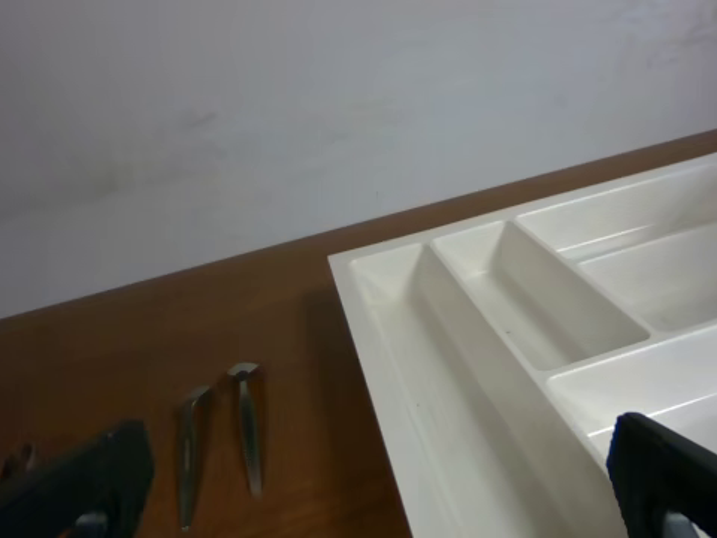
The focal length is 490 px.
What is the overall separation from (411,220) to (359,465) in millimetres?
365

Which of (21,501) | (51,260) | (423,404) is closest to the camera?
(21,501)

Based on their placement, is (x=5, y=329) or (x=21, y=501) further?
(x=5, y=329)

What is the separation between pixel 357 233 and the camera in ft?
2.013

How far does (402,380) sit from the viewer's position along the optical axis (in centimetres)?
36.5

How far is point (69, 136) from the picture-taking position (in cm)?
53.6

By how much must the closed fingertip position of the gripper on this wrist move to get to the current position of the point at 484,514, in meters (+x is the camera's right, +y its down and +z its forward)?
(0.065, 0.101, 0.166)

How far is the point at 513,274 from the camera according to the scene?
44.4 cm

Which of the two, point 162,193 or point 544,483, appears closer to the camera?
point 544,483

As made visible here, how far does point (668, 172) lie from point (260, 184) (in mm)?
448

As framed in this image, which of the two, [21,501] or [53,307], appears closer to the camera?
[21,501]

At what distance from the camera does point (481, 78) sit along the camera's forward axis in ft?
1.947

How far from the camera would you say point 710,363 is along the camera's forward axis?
27.9 cm

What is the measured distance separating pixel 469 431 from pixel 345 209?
378mm

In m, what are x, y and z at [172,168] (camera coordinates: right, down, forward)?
(-0.213, -0.116, 0.569)

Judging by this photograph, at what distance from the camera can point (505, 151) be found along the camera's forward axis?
63.9cm

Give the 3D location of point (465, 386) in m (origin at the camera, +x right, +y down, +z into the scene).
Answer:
(0.077, 0.085, 0.347)

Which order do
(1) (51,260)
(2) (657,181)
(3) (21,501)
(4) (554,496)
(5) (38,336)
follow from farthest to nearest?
1. (1) (51,260)
2. (5) (38,336)
3. (2) (657,181)
4. (4) (554,496)
5. (3) (21,501)

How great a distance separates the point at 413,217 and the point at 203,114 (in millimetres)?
274

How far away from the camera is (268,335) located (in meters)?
0.455

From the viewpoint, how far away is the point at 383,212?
642 millimetres

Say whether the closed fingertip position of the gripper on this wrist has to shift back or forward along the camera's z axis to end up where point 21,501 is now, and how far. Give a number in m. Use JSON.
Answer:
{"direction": "back", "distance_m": 0.030}

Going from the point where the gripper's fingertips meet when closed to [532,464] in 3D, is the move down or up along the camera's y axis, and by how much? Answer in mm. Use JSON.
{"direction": "down", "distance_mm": 80}

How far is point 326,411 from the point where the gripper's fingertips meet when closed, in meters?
0.269

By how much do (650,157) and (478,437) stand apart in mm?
533

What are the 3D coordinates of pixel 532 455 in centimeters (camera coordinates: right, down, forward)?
(10.2, 10.9, 27.6)

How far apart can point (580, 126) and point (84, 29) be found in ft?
1.961
